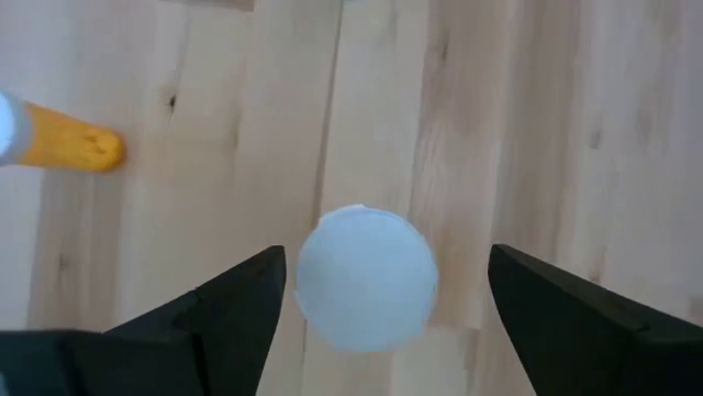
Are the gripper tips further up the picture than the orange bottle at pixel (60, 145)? No
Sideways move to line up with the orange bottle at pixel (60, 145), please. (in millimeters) Left: 123mm
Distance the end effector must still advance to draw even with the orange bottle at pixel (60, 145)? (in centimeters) 3.6cm
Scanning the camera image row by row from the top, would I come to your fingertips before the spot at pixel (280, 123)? No
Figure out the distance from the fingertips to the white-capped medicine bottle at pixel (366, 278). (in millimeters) 10mm
